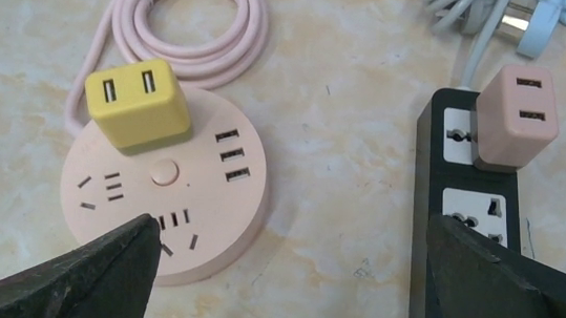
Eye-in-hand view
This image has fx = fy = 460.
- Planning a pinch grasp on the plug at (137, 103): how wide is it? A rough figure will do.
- approx. 0.04 m
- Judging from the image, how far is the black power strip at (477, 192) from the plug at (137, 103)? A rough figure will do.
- approx. 0.18 m
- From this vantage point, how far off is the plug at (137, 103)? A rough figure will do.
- approx. 0.20 m
